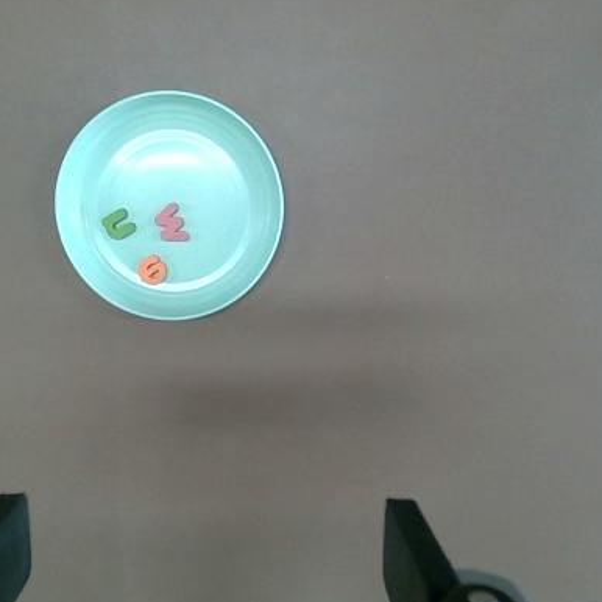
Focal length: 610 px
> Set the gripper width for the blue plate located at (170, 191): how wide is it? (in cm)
19.8 cm.
